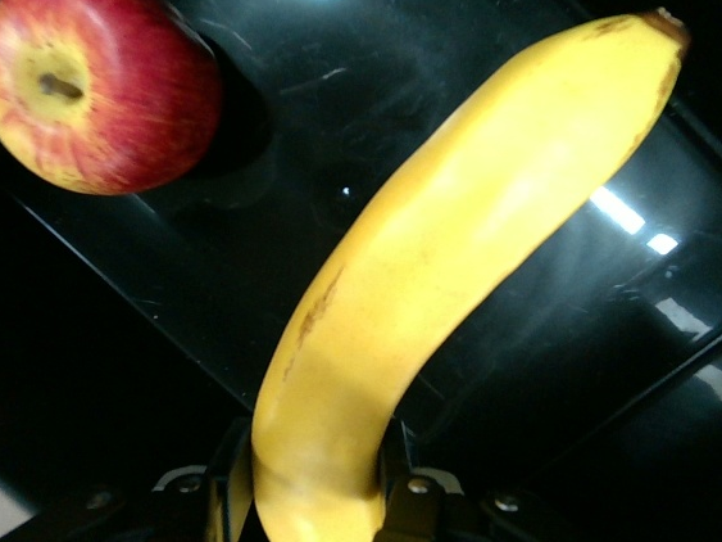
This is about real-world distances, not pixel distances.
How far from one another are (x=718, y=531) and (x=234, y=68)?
25.0cm

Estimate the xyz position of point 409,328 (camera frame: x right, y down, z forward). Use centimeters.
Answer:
(1.1, 1.4, 11.8)

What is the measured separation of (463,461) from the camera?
0.226 metres

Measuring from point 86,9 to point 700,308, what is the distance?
23.5cm

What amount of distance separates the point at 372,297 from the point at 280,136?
11.0 cm

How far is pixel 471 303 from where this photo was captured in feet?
0.392

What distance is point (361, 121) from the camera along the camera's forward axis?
0.196 meters

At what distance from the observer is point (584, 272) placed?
199 mm

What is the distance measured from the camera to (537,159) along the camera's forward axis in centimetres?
11.4

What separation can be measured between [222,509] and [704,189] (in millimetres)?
196

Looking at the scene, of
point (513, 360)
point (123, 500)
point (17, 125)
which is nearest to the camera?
point (123, 500)

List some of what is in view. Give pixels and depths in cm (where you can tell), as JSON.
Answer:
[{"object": "box floor", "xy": [472, 82]}, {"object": "banana", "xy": [446, 276], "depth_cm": 11.5}]

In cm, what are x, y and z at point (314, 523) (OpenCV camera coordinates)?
(-1.3, 7.0, 13.6)

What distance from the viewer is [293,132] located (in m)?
0.200

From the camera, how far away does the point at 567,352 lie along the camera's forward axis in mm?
208

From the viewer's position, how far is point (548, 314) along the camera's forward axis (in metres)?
0.205

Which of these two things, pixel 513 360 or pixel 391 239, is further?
pixel 513 360

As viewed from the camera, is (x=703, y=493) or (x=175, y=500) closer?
(x=175, y=500)
